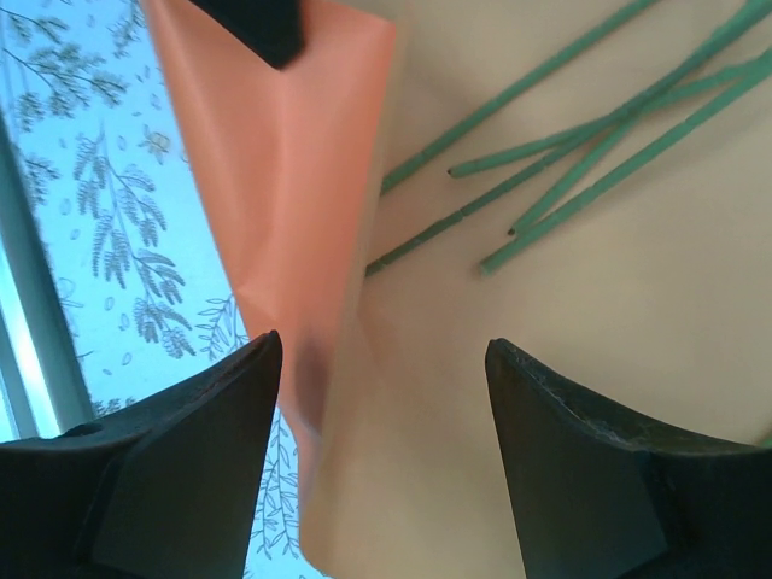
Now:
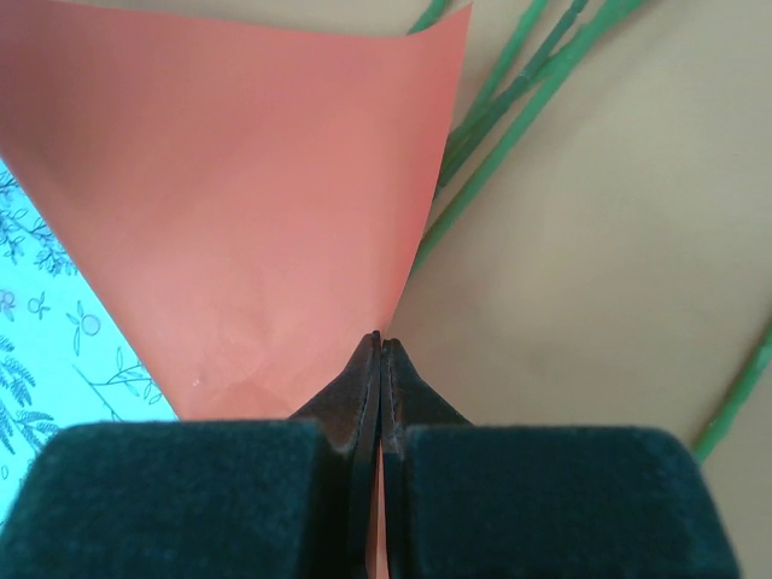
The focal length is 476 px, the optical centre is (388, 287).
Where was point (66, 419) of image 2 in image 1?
[187, 269]
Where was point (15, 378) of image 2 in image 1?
[147, 217]
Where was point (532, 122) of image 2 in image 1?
[697, 123]
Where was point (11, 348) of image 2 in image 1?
[151, 188]
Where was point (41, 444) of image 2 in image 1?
[155, 287]
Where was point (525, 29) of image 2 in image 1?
[712, 44]
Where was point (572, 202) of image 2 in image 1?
[716, 199]
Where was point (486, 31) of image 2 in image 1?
[676, 37]
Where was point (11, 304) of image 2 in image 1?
[164, 149]
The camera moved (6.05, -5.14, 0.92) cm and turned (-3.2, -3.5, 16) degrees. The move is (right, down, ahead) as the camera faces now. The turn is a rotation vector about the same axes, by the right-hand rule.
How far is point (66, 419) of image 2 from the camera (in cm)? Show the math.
In image 1: (187, 269)
Lens distortion: small
Without the rotation = (187, 269) rotated by (3.2, 3.5, -16) degrees = (219, 294)
Parallax in x = 219 - 66 = 153 px
Pixels from centre = 219 - 388 = -169 px
Depth = (focal length × move right - pixels from centre × move ahead) / parallax = (476 × 6.05 - (-169) × 0.92) / 153 = (2879.8 - (-155.48)) / 153 = 3035.28 / 153 = 19.8 cm
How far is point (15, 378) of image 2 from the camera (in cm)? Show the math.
In image 1: (147, 217)
Lens distortion: small
Without the rotation = (147, 217) rotated by (3.2, 3.5, -16) degrees = (168, 256)
Parallax in x = 168 - 15 = 153 px
Pixels from centre = 168 - 388 = -220 px
Depth = (focal length × move right - pixels from centre × move ahead) / parallax = (476 × 6.05 - (-220) × 0.92) / 153 = (2879.8 - (-202.4)) / 153 = 3082.2 / 153 = 20.1 cm
